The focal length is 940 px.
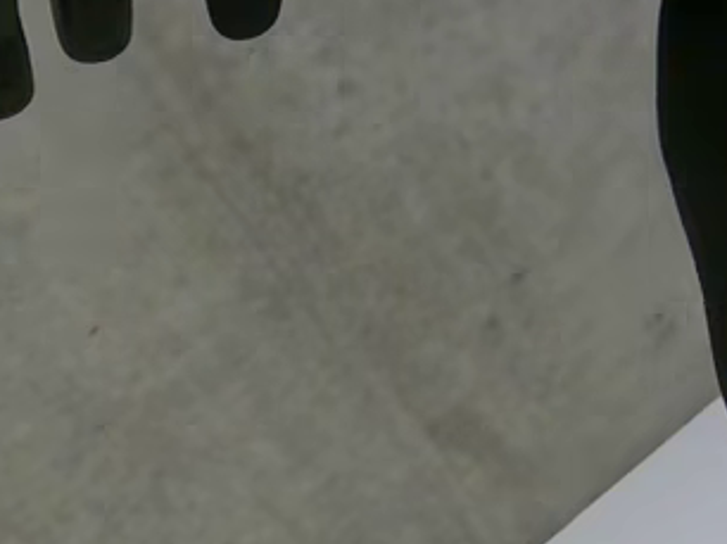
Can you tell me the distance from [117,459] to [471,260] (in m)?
0.297

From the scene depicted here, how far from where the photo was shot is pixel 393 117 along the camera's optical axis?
71.0 centimetres

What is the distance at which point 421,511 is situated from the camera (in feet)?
2.202

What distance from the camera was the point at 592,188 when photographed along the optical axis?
2.444 feet

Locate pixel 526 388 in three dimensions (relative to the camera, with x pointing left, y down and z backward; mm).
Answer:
(-121, 88, -707)

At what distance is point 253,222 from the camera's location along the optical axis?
26.40 inches

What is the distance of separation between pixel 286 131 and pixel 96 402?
23.7 centimetres

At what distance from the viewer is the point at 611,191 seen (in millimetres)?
749

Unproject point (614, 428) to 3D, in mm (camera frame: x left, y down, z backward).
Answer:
(-189, 120, -720)

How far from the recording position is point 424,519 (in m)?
0.671

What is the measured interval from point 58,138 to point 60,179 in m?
0.028

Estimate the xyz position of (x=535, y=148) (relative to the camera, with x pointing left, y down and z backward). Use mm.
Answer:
(-128, -91, -737)

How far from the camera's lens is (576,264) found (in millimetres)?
732

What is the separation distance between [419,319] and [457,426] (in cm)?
8.3

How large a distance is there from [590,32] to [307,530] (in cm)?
43.9

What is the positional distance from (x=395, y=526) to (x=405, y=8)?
1.255 ft

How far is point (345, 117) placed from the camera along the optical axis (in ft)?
2.298

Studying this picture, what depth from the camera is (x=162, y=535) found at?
2.033 feet
